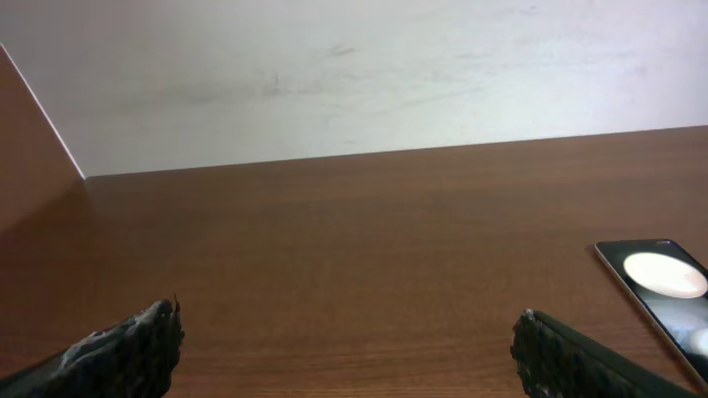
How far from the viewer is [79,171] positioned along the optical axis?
0.66m

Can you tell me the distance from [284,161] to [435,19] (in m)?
0.33

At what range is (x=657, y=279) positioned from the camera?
1.011 ft

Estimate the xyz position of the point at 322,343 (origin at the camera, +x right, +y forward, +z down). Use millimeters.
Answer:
(-27, 299, 120)

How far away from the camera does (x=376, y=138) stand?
61.5 centimetres

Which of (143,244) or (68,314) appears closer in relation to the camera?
(68,314)

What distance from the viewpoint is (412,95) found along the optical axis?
0.57 metres

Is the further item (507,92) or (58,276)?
(507,92)

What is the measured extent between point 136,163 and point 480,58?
617mm

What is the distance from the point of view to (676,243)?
347 millimetres

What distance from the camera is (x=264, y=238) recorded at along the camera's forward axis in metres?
0.44

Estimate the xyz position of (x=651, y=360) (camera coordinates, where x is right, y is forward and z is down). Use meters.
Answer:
(0.211, 0.253, 0.115)

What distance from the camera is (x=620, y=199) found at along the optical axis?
43.0 cm

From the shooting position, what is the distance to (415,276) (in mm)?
355

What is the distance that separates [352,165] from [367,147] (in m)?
0.05

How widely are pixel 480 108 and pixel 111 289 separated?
56.5 centimetres

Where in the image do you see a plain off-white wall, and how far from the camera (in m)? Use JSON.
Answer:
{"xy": [354, 66], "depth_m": 0.555}

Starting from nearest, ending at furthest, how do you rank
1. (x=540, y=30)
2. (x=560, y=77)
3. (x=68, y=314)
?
(x=68, y=314) < (x=540, y=30) < (x=560, y=77)
